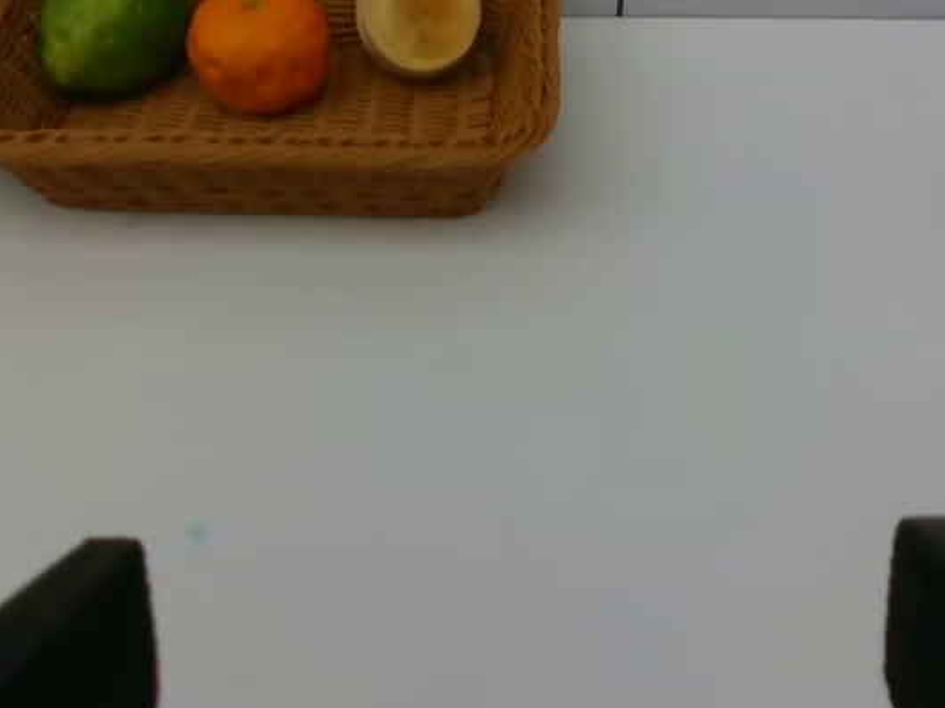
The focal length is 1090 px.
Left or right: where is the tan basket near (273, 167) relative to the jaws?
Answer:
Left
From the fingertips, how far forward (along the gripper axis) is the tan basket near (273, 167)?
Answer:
42.9cm
